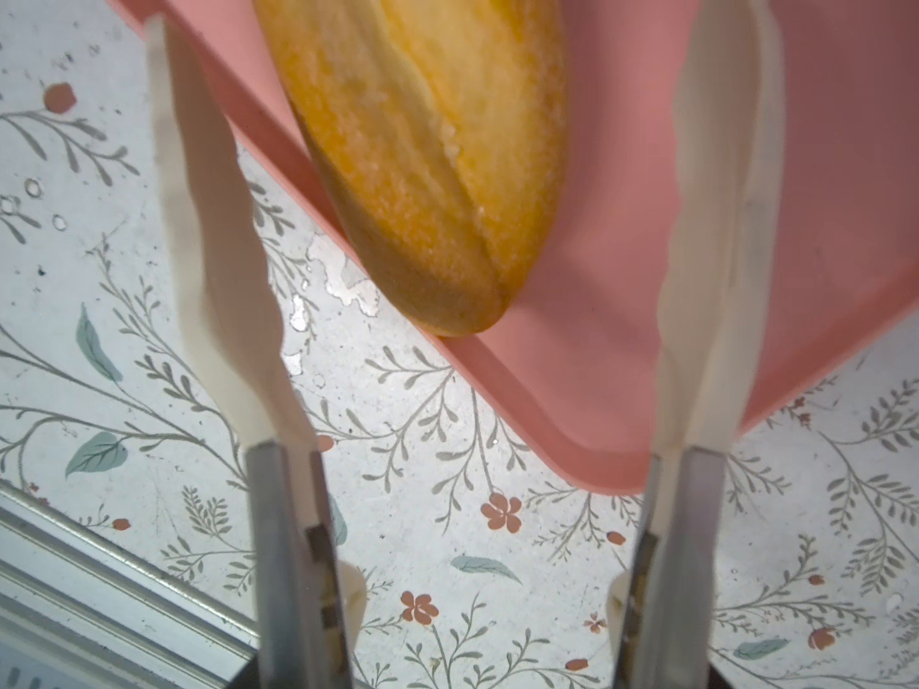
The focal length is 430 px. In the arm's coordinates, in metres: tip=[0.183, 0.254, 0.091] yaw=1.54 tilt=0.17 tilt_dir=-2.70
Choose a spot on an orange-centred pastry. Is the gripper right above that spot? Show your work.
Orange-centred pastry: at (426, 87)
Spot straight below the gripper: (490, 446)
Offset right in the image ≈ -0.011 m
Offset up in the image ≈ 0.102 m
Image right, in the arm's axes = (cos(yaw), sin(yaw)) = (cos(1.54), sin(1.54)) = (0.031, 1.000)
Image up, in the arm's axes = (-sin(yaw), cos(yaw)) = (-1.000, 0.031)
Move = offset right * image right + offset up * image up = -0.011 * (0.031, 1.000) + 0.102 * (-1.000, 0.031) = (-0.102, -0.008) m
New position = tip + move = (0.183, 0.254) + (-0.102, -0.008) = (0.081, 0.246) m
Length of the move = sqrt((-0.102)^2 + (-0.008)^2) = 0.102 m
Lined up (within 0.02 m)? 0.102 >= 0.02, so no
